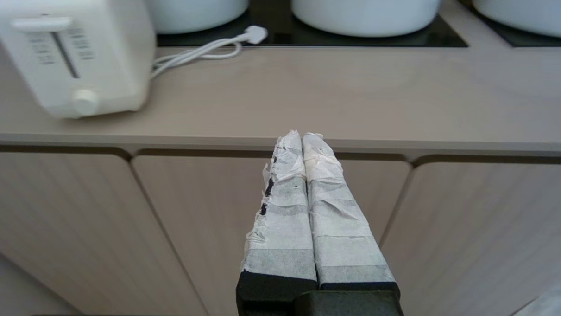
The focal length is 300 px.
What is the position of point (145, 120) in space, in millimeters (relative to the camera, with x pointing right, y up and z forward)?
(-194, 54, 434)

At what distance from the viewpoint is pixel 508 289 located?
689mm

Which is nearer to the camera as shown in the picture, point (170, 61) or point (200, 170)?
point (200, 170)

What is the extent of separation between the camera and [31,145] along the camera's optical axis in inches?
17.44

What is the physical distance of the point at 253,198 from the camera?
1.614ft

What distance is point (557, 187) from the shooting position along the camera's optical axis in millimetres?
451

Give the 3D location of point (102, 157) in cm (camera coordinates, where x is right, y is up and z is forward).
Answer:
(-26.0, 0.1, 43.6)

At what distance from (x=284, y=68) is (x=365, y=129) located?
199 millimetres

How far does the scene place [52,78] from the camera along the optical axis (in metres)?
0.360

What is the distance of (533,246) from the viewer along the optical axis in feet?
1.841

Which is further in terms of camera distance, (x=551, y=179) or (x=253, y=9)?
(x=253, y=9)

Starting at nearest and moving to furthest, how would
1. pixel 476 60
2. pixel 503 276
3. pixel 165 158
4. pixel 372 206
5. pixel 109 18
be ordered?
1. pixel 109 18
2. pixel 165 158
3. pixel 372 206
4. pixel 476 60
5. pixel 503 276

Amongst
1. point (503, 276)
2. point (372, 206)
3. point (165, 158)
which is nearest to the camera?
point (165, 158)

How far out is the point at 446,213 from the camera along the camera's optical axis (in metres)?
0.502

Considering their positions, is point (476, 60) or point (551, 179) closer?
point (551, 179)

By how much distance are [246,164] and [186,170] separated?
0.092 m

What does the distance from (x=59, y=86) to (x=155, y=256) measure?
0.408 meters

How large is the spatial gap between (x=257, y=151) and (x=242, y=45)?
275mm

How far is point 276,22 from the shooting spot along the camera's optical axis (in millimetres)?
671

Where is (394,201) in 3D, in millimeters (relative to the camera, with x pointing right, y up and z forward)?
(182, -69, 483)

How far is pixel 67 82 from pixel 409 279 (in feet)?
2.376

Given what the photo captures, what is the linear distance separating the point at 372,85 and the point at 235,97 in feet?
0.730

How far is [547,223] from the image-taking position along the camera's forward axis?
0.511 m
